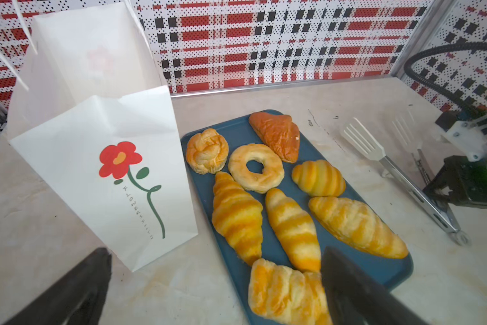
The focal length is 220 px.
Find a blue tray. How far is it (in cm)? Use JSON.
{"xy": [389, 271], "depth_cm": 32.5}
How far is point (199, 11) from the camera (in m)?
0.519
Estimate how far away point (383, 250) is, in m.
0.320
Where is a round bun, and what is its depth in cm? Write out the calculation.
Position in the image: (258, 182)
Edges: (236, 148), (275, 186)
Size in pixels = √((275 − 236)² + (186 − 148)²) = 54 px
Real size ≈ 9.8 cm
Distance = focal length × real size / size in pixels = 220 × 9.8 / 54 = 39.9 cm
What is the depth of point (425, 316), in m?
0.292
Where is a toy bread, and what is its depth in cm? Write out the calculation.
Position in the image: (348, 218)
Edges: (349, 244), (369, 207)
Size in pixels = √((369 − 349)² + (244 − 207)²) = 42 px
Real size ≈ 6.3 cm
Distance = focal length × real size / size in pixels = 220 × 6.3 / 42 = 33.0 cm
